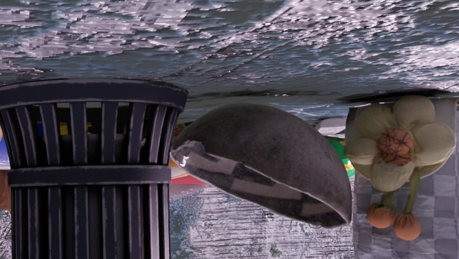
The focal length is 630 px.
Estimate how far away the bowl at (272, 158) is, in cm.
59.3
